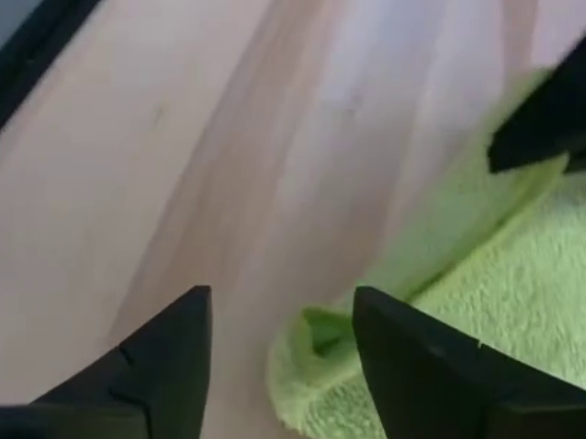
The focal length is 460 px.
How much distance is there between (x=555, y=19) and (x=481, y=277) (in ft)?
0.558

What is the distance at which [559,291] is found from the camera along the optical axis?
0.633 ft

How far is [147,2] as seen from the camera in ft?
0.645

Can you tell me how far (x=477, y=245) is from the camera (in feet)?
0.571

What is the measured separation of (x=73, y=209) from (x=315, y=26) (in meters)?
0.137

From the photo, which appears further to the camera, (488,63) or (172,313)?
(488,63)

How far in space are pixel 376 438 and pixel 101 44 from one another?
178mm

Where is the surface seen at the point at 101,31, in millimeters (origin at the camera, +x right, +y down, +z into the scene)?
(-79, -77, 184)

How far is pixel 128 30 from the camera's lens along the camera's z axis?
18.8 cm

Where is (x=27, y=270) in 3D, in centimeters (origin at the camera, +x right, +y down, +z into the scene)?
(-8.5, 1.6, 14.0)

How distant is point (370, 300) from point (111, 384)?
60 mm

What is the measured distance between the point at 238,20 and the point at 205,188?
0.086 metres

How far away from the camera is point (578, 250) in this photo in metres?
0.204

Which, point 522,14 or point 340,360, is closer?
point 340,360

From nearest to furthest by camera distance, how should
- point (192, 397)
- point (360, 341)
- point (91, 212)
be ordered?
point (192, 397), point (360, 341), point (91, 212)

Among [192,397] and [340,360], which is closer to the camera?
[192,397]

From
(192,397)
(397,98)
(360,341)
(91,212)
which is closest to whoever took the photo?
(192,397)

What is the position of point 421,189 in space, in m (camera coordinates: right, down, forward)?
(0.052, -0.012, 0.196)

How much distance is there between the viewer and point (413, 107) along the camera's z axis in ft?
0.699

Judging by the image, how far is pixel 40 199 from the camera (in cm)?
15.0

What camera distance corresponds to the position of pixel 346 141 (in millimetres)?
195

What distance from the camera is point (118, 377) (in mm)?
61

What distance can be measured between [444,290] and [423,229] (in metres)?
0.025
